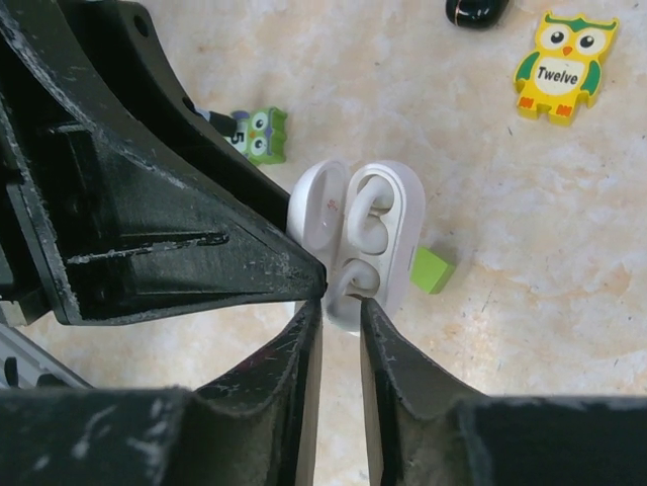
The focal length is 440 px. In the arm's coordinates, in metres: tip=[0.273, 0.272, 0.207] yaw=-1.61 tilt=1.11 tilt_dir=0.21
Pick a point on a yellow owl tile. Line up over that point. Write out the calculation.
Yellow owl tile: at (559, 71)
Where the gripper would land: (463, 318)
Gap right in the image ≈ 0.077 m
Gap up in the image ≈ 0.160 m
Image right, in the arm's axes = (cos(yaw), sin(yaw)) = (cos(-1.61), sin(-1.61)) = (-0.039, -0.999)
Image up, in the arm's axes = (-sin(yaw), cos(yaw)) = (0.999, -0.039)
Move = gap right × image right + gap up × image up = 0.077 × (-0.039, -0.999) + 0.160 × (0.999, -0.039) = (0.157, -0.083) m
New position = tip + move = (0.273, 0.272) + (0.157, -0.083) = (0.430, 0.189) m
Distance to move = √(0.157² + (-0.083)²) = 0.178 m
Lined up before the move (within 0.02 m)? 0.178 ≥ 0.02, so no
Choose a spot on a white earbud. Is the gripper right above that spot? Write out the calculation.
White earbud: at (366, 228)
Where the gripper would land: (463, 318)
Gap right in the image ≈ 0.009 m, ignoring height (the point only appears left of the landing spot because of the viewpoint)
Gap up in the image ≈ 0.025 m
Image right, in the arm's axes = (cos(yaw), sin(yaw)) = (cos(-1.61), sin(-1.61)) = (-0.039, -0.999)
Image up, in the arm's axes = (-sin(yaw), cos(yaw)) = (0.999, -0.039)
Move = gap right × image right + gap up × image up = 0.009 × (-0.039, -0.999) + 0.025 × (0.999, -0.039) = (0.025, -0.010) m
New position = tip + move = (0.273, 0.272) + (0.025, -0.010) = (0.298, 0.262) m
Distance to move = √(0.025² + (-0.010)²) = 0.027 m
Lined up (within 0.02 m)? 0.027 ≥ 0.02, so no
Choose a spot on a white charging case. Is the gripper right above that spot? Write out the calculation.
White charging case: at (325, 191)
Where the gripper would land: (463, 318)
Gap right in the image ≈ -0.001 m
Gap up in the image ≈ 0.037 m
Image right, in the arm's axes = (cos(yaw), sin(yaw)) = (cos(-1.61), sin(-1.61)) = (-0.039, -0.999)
Image up, in the arm's axes = (-sin(yaw), cos(yaw)) = (0.999, -0.039)
Move = gap right × image right + gap up × image up = -0.001 × (-0.039, -0.999) + 0.037 × (0.999, -0.039) = (0.037, 0.000) m
New position = tip + move = (0.273, 0.272) + (0.037, 0.000) = (0.310, 0.272) m
Distance to move = √(0.037² + 0.000²) = 0.037 m
Lined up (within 0.02 m)? 0.037 ≥ 0.02, so no
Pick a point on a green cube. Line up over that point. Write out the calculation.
Green cube: at (432, 268)
Where the gripper would land: (463, 318)
Gap right in the image ≈ -0.015 m
Gap up in the image ≈ 0.033 m
Image right, in the arm's axes = (cos(yaw), sin(yaw)) = (cos(-1.61), sin(-1.61)) = (-0.039, -0.999)
Image up, in the arm's axes = (-sin(yaw), cos(yaw)) = (0.999, -0.039)
Move = gap right × image right + gap up × image up = -0.015 × (-0.039, -0.999) + 0.033 × (0.999, -0.039) = (0.034, 0.014) m
New position = tip + move = (0.273, 0.272) + (0.034, 0.014) = (0.307, 0.286) m
Distance to move = √(0.034² + 0.014²) = 0.037 m
Lined up before the move (within 0.02 m)? 0.037 ≥ 0.02, so no
